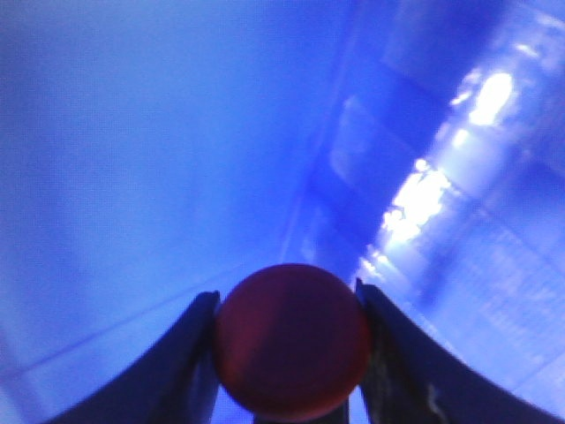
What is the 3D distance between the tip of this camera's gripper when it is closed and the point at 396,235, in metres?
0.063

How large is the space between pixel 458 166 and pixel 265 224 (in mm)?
89

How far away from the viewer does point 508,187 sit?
0.127 metres

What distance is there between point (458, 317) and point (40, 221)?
0.139 m

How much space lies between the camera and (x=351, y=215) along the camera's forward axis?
0.175 metres

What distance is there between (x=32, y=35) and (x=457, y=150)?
0.115m

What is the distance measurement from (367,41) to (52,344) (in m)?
0.155

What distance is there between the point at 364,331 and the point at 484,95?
74 mm

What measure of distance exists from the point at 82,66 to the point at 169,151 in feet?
0.124

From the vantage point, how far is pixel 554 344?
133mm

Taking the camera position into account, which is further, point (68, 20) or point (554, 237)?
point (554, 237)

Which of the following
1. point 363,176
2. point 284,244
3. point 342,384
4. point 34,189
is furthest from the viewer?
point 284,244

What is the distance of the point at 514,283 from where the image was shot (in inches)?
5.35

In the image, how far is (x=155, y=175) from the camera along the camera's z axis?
13.5 cm

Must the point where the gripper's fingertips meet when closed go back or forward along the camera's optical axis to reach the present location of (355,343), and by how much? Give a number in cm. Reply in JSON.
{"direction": "back", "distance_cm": 2.2}

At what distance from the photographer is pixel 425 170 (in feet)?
0.469

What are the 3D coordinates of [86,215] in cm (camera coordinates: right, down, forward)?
(-5.7, 0.4, 12.9)

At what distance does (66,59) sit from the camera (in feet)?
0.316

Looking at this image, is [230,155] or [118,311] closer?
[230,155]

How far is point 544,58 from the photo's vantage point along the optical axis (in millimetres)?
109

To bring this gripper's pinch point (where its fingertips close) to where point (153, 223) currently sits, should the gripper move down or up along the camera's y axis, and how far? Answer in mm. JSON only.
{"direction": "up", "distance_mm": 25}

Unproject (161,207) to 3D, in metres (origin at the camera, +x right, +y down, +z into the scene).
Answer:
(-0.040, 0.002, 0.147)

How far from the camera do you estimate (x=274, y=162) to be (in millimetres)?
167

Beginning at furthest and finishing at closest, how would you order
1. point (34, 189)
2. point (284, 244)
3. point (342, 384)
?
point (284, 244) > point (34, 189) > point (342, 384)

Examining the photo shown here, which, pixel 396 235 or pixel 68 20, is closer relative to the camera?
pixel 68 20

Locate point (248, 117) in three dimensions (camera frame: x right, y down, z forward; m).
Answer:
(-0.010, -0.028, 0.142)

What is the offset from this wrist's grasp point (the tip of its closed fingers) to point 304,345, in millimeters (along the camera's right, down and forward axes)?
(2, -1, -23)
